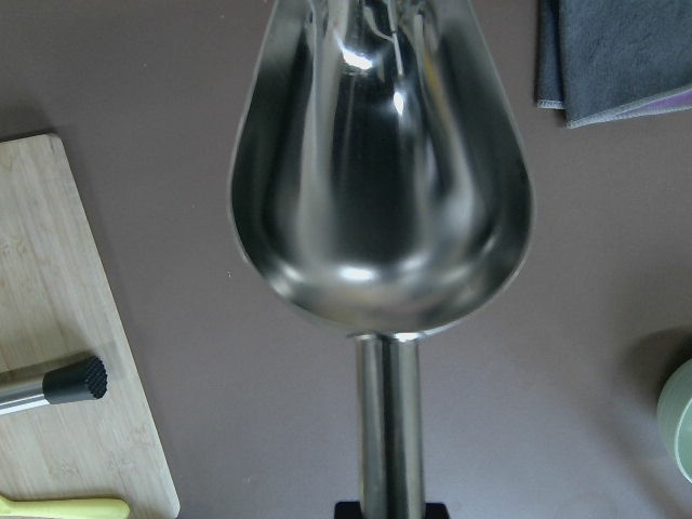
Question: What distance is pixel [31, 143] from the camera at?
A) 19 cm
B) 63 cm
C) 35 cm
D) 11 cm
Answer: C)

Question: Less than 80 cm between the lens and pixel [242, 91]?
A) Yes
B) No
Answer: A)

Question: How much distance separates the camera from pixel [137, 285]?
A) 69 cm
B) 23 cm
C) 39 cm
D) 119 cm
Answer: C)

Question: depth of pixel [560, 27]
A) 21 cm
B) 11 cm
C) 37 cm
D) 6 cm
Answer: C)

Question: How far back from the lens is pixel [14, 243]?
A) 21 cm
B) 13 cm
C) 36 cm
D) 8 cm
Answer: C)

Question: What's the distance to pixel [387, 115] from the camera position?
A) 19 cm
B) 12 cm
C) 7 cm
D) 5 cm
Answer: B)

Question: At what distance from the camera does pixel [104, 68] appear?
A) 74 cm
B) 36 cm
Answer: B)

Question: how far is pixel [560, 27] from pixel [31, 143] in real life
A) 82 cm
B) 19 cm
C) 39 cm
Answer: C)

